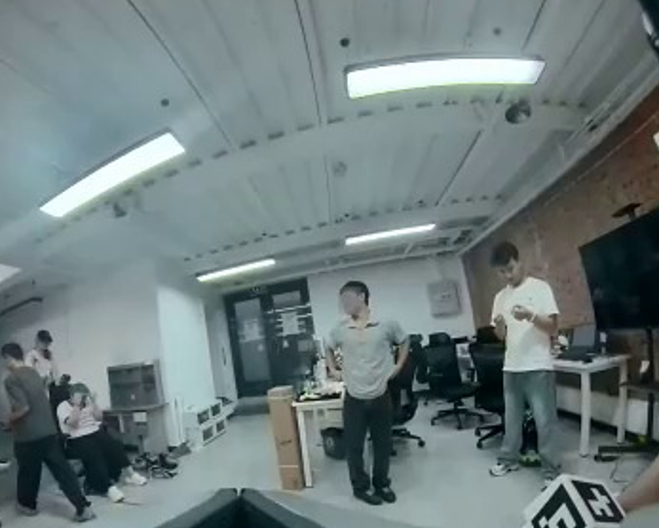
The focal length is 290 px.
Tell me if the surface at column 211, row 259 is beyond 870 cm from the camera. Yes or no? No.
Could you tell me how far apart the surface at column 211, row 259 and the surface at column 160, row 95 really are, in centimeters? Close to 301 cm.
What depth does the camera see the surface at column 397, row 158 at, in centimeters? Estimated at 309 cm.
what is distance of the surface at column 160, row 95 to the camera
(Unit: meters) Approximately 1.62 m.
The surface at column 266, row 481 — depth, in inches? About 83 in.
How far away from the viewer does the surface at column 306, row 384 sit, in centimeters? 262 cm or so.
